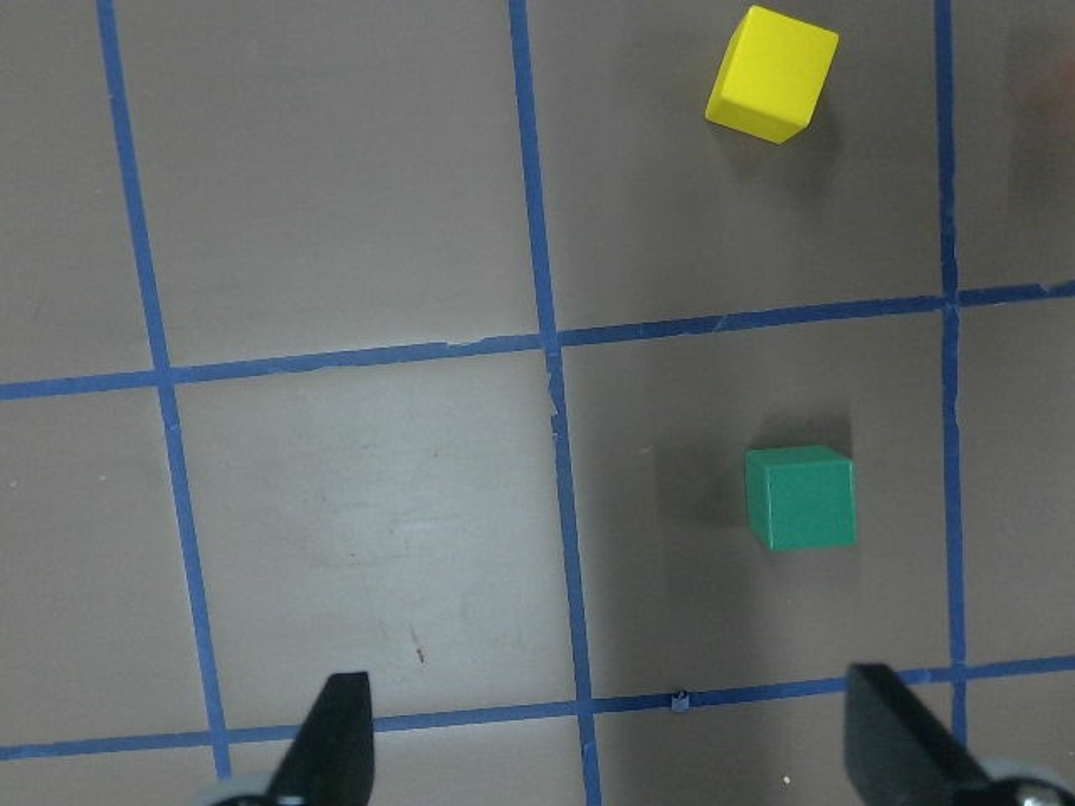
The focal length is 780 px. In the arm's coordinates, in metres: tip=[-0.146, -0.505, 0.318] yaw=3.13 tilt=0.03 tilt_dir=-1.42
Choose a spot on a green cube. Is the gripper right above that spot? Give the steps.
Green cube: at (802, 497)
Where the gripper would land: (569, 455)
Error right in the image ≈ 0.128 m
Error up in the image ≈ -0.020 m
Image right, in the arm's axes = (cos(yaw), sin(yaw)) = (cos(3.13), sin(3.13)) = (-1.000, 0.012)
Image up, in the arm's axes = (-sin(yaw), cos(yaw)) = (-0.012, -1.000)
Move = error right · image right + error up · image up = 0.128 · (-1.000, 0.012) + (-0.020) · (-0.012, -1.000) = (-0.128, 0.022) m
New position = tip + move = (-0.146, -0.505) + (-0.128, 0.022) = (-0.274, -0.483) m
Distance to move = √((-0.128)² + 0.022²) = 0.130 m
Lined up (within 0.02 m)? 0.130 ≥ 0.02, so no
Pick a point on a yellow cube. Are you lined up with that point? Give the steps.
Yellow cube: at (770, 74)
Where the gripper would land: (569, 455)
Error right in the image ≈ 0.106 m
Error up in the image ≈ 0.206 m
Image right, in the arm's axes = (cos(yaw), sin(yaw)) = (cos(3.13), sin(3.13)) = (-1.000, 0.012)
Image up, in the arm's axes = (-sin(yaw), cos(yaw)) = (-0.012, -1.000)
Move = error right · image right + error up · image up = 0.106 · (-1.000, 0.012) + 0.206 · (-0.012, -1.000) = (-0.108, -0.205) m
New position = tip + move = (-0.146, -0.505) + (-0.108, -0.205) = (-0.254, -0.710) m
Distance to move = √((-0.108)² + (-0.205)²) = 0.232 m
Lined up (within 0.02 m)? 0.232 ≥ 0.02, so no
